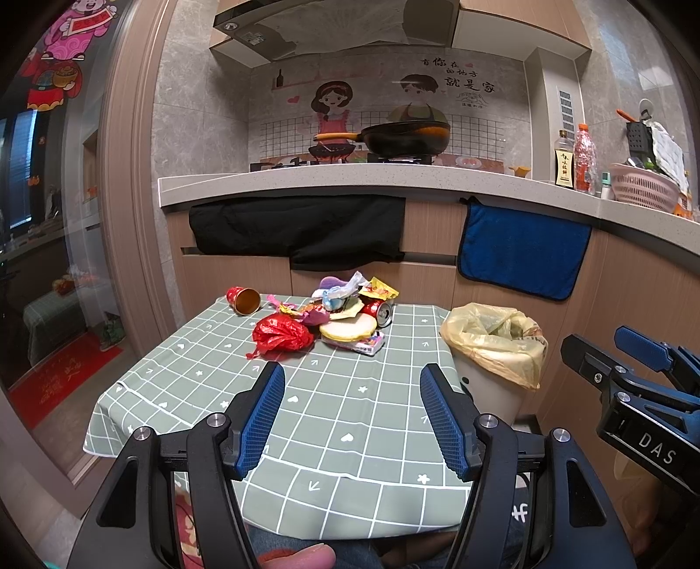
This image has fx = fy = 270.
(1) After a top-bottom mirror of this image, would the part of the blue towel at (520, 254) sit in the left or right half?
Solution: right
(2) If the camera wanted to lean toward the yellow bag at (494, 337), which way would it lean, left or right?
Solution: right
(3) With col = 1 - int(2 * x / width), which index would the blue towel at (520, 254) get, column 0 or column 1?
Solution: column 0
